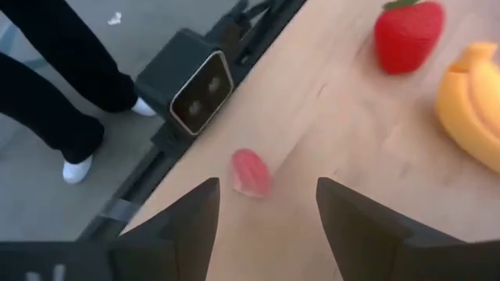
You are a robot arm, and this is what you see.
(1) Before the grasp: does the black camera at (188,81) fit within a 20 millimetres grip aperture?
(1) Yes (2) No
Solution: 2
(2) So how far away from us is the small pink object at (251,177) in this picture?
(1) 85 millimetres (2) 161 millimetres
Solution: 2
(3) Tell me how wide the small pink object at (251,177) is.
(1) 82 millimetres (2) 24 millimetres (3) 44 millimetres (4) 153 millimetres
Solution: 2
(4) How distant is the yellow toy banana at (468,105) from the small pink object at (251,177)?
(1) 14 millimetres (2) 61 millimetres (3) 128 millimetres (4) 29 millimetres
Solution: 3
